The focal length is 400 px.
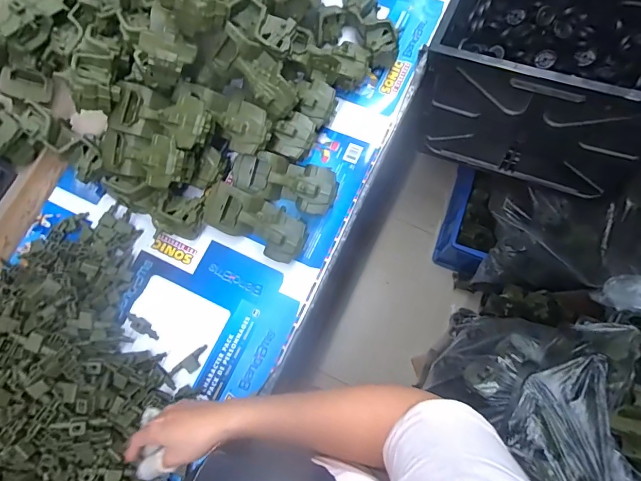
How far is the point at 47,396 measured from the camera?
0.55m

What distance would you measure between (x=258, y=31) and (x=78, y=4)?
0.39 meters

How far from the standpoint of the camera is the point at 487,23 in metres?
1.01

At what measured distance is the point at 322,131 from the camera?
2.483 ft

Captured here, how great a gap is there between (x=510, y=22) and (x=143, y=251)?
1.01 m

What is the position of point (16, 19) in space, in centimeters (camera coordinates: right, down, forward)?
(-51.7, -37.5, 66.5)

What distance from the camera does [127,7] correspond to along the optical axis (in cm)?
69.6

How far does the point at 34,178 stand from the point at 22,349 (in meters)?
0.33

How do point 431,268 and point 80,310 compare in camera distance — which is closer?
point 80,310

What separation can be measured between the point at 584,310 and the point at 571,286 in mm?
68

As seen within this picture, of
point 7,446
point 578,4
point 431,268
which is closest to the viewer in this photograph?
point 7,446

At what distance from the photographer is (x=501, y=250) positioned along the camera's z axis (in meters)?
1.07

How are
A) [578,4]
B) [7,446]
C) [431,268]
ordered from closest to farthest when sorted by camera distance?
1. [7,446]
2. [578,4]
3. [431,268]

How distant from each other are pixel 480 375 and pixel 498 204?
1.493 feet

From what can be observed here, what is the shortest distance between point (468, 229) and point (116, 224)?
96.9 cm

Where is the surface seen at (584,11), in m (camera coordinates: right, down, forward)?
(0.612, -0.533, 0.939)

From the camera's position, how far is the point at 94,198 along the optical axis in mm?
711

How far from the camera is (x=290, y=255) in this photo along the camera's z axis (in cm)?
63.6

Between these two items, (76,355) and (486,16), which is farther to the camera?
(486,16)

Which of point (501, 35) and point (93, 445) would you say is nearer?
point (93, 445)

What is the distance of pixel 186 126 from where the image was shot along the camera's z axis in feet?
1.93

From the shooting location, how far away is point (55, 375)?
55.0 cm

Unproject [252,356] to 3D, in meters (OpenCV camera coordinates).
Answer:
(-0.110, 0.186, 0.636)
